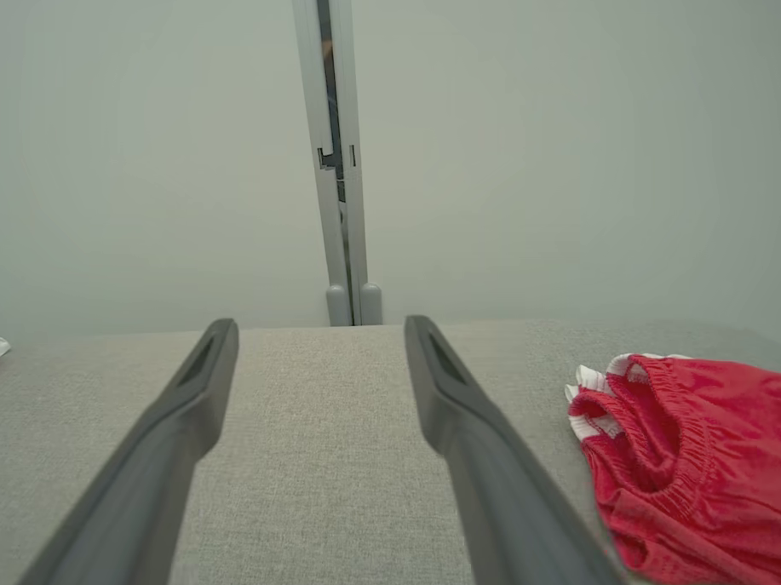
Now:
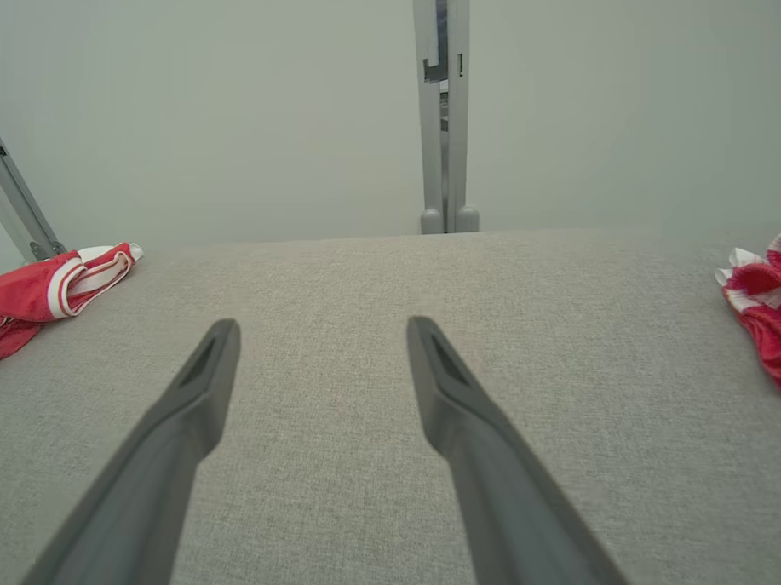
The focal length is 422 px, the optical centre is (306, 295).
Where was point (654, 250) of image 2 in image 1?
[513, 359]
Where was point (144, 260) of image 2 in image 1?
[8, 356]
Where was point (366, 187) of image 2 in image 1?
[271, 264]
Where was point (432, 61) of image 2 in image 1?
[326, 150]
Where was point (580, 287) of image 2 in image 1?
hidden
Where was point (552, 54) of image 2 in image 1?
[434, 148]
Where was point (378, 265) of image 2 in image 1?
[250, 373]
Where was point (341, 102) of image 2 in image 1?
[242, 183]
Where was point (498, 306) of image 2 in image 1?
[356, 429]
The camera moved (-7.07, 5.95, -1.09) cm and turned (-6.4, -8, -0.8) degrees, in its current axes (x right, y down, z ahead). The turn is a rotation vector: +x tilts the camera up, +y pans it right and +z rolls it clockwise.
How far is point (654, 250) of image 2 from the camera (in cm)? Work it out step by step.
Same point in image 1: (513, 359)
Lens distortion: too large to triangulate
Depth by eye ≈ 36.6 cm
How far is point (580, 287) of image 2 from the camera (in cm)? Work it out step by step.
Same point in image 1: hidden, so can't triangulate
Depth by eye ≈ 33.7 cm
